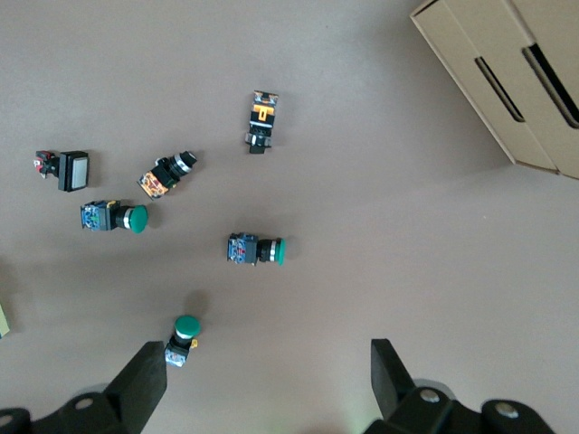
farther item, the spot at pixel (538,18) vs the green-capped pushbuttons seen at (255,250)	The green-capped pushbuttons seen at (255,250)
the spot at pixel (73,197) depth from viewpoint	48.4 cm
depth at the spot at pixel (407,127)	45.8 cm
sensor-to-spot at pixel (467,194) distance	48.8 cm
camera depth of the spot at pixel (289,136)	46.0 cm
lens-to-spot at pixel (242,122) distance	45.4 cm
